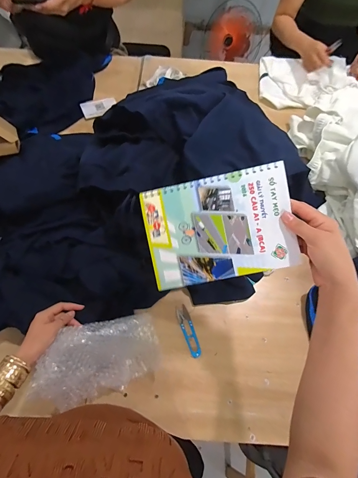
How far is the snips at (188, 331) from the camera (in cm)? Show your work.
Edges: (180, 307), (198, 358)
Physical size ≈ 12.4 cm
Apparent size = √((198 − 180)² + (358 − 307)²) = 54 px
Focal length ≈ 270 px
Distance = focal length × physical size / apparent size = 270 × 12.4 / 54 = 62.0 cm
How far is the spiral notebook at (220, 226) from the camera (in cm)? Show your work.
Edges: (147, 240), (291, 212)
Physical size ≈ 20.9 cm
Apparent size = √((291 − 147)² + (240 − 212)²) = 147 px
Distance = focal length × physical size / apparent size = 270 × 20.9 / 147 = 38.4 cm
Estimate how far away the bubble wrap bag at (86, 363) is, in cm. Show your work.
Edges: (30, 381), (156, 337)
Physical size ≈ 26.0 cm
Apparent size = √((156 − 30)² + (381 − 337)²) = 133 px
Distance = focal length × physical size / apparent size = 270 × 26.0 / 133 = 52.8 cm
